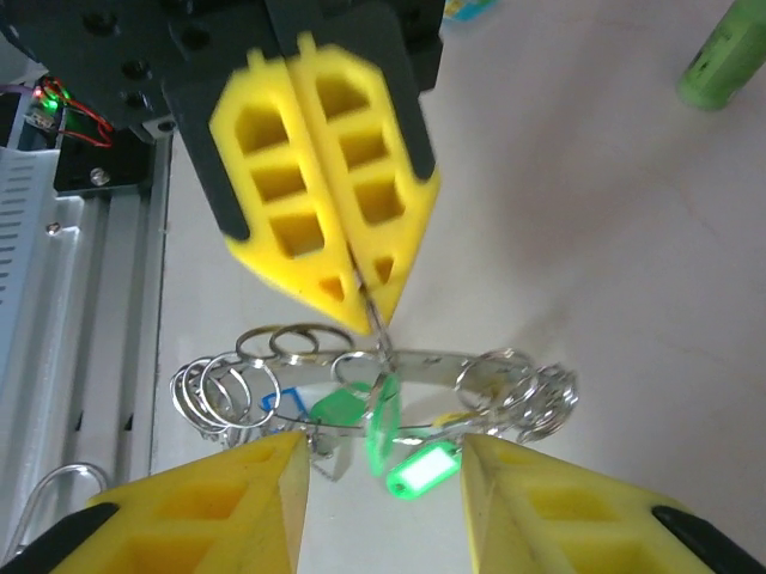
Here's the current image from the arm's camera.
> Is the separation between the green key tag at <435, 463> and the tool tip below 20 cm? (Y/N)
Y
